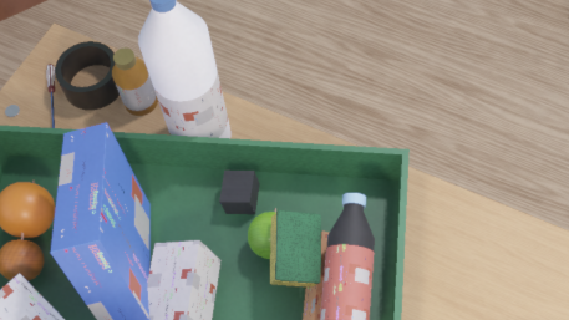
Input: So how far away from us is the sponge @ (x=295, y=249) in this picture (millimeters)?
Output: roughly 1045 mm
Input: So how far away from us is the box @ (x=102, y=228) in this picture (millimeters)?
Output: roughly 945 mm
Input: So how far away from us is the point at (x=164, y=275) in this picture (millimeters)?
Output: roughly 1062 mm
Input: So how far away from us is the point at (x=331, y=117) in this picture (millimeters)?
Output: roughly 2128 mm
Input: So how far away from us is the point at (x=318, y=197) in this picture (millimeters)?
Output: roughly 1182 mm
